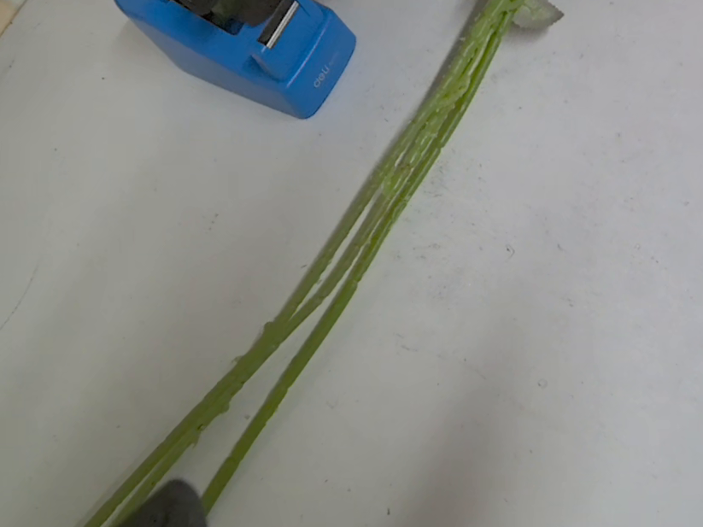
The stems seen at (347, 249) is how far from the blue dispenser seen at (240, 53)? Answer in centimeters. Digits only.

10.5

how far is the spot at (637, 209) from the spot at (166, 337) in real life
Answer in centimeters. Digits only.

22.8

Depth reading at the blue dispenser seen at (240, 53)? Answer in centimeters. Digits only.

29.1

does the spot at (622, 155) sit closer to the lens than the stems seen at (347, 249) does

Yes.

Which is closer to the camera if you compare the spot at (637, 209) and the spot at (48, 58)?

spot at (637, 209)

Which lies at the greater depth: the spot at (166, 337) or the spot at (664, 171)?

spot at (166, 337)

